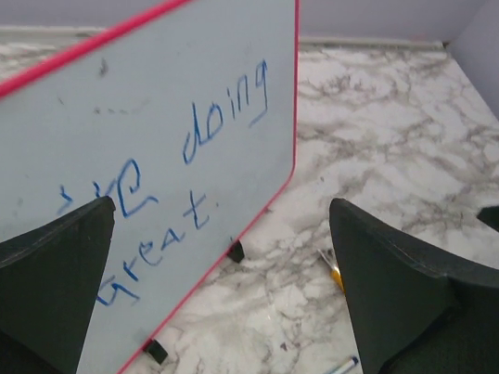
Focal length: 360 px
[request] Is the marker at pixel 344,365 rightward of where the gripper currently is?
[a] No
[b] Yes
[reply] [b] Yes
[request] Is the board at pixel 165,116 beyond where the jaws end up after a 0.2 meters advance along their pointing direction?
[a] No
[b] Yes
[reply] [a] No
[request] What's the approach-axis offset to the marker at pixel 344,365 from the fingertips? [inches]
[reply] 0.2 inches.
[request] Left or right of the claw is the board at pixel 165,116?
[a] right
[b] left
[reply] [b] left
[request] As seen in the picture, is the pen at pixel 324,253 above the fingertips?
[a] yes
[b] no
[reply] [b] no
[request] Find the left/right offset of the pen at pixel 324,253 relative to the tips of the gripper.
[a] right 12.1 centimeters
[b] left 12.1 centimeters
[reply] [a] right 12.1 centimeters
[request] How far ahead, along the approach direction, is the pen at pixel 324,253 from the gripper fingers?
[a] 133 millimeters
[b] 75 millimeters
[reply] [a] 133 millimeters
